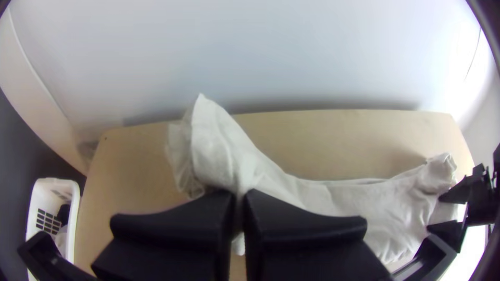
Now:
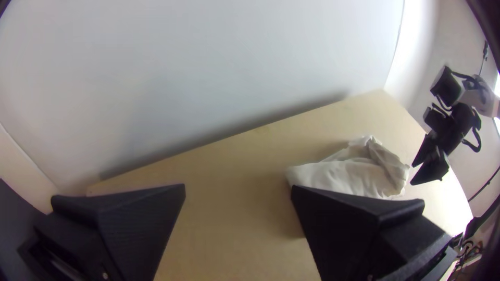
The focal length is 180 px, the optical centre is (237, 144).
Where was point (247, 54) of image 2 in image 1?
[350, 20]
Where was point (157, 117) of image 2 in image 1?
[220, 60]
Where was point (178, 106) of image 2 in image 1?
[252, 54]
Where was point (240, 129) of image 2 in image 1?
[313, 106]
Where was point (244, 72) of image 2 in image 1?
[342, 38]
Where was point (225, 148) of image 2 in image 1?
[306, 122]
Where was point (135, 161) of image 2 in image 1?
[172, 111]
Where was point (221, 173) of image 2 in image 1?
[298, 155]
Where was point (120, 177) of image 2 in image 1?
[148, 127]
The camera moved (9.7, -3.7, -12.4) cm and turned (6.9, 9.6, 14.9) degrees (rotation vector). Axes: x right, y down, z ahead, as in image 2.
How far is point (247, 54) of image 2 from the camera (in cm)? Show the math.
Match in image 1: (350, 20)
Lens distortion: too large to triangulate
Depth by eye ≈ 44.7 cm
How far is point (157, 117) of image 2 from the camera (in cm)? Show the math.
Match in image 1: (220, 60)
Lens distortion: too large to triangulate
Depth by eye ≈ 49.1 cm
